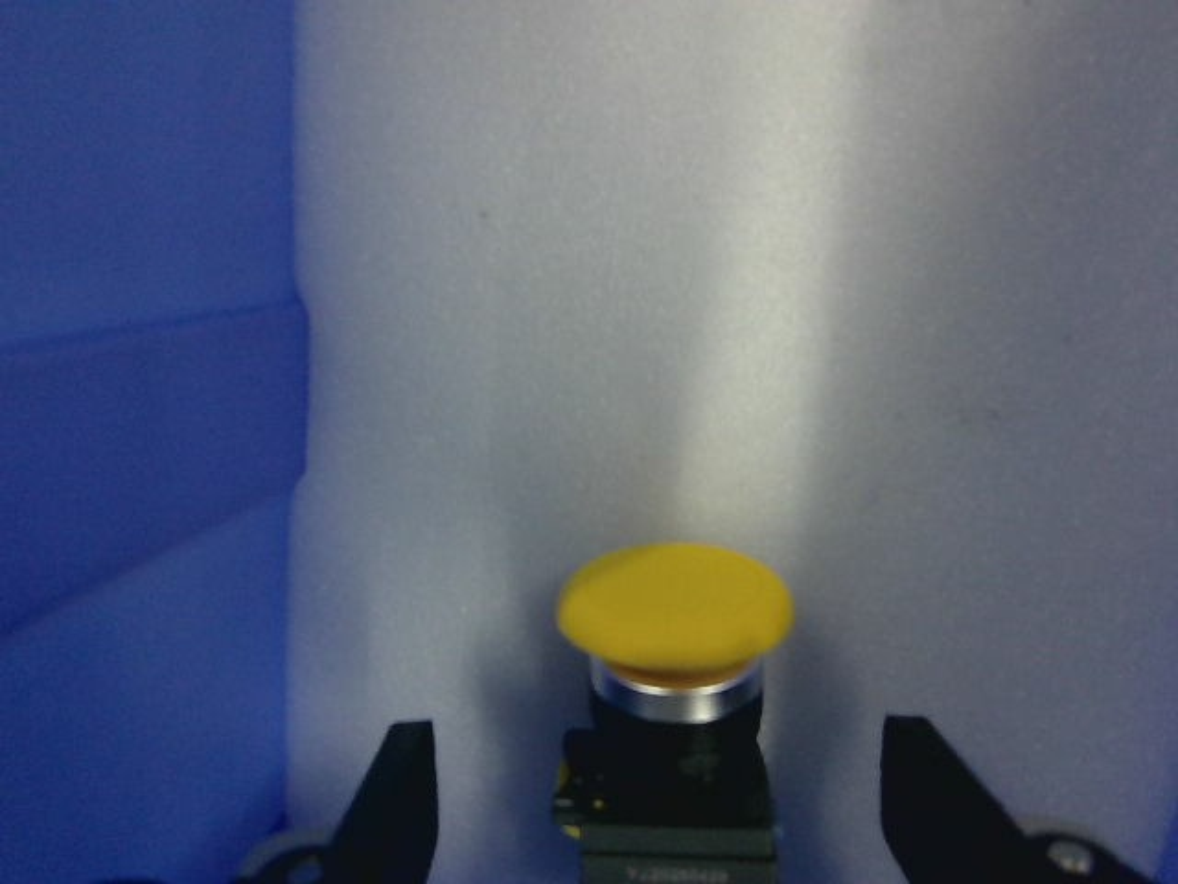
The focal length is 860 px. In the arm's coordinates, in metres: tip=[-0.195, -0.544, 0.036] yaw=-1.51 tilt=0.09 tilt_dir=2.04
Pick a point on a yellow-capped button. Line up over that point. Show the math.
Yellow-capped button: pixel (672, 612)
Going straight down, the gripper lands at: (655, 750)
Offset right in the image ≈ 0.004 m
Offset up in the image ≈ 0.032 m
Image right, in the arm's axes = (cos(yaw), sin(yaw)) = (cos(-1.51), sin(-1.51)) = (0.061, -0.998)
Image up, in the arm's axes = (-sin(yaw), cos(yaw)) = (0.998, 0.061)
Move = offset right × image right + offset up × image up = 0.004 × (0.061, -0.998) + 0.032 × (0.998, 0.061) = (0.032, -0.002) m
Goal = tip + move = (-0.195, -0.544) + (0.032, -0.002) = (-0.163, -0.546) m
Distance to move = √(0.032² + (-0.002)²) = 0.032 m
Lined up before moving (within 0.02 m)? 0.032 ≥ 0.02, so no
